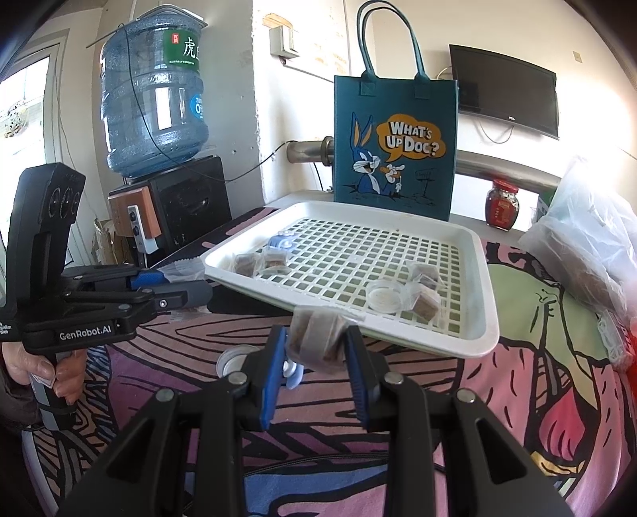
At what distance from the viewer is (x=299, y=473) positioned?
0.360 feet

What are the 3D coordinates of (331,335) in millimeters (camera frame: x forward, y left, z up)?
(114, -8, -32)

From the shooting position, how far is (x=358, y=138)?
453 mm

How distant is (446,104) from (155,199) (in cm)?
57.6

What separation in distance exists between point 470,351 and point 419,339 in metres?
0.041

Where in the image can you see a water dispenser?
(155,103)

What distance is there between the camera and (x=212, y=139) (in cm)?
55.6

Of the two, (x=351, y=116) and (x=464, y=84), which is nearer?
(x=351, y=116)

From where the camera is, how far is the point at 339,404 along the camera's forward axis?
0.504 feet

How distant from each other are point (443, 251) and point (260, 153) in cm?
45.7

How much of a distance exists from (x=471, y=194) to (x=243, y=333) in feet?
5.120

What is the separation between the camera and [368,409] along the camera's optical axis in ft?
0.224

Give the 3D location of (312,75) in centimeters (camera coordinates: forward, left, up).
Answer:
(60.8, 0.9, 62.4)

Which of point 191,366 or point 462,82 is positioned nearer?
point 191,366

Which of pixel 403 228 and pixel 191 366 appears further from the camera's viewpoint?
pixel 403 228

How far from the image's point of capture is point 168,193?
0.407 metres

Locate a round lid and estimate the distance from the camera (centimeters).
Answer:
[235, 355], 18.8 centimeters

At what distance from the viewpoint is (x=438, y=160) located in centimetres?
39.4

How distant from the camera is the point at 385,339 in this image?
0.167 meters
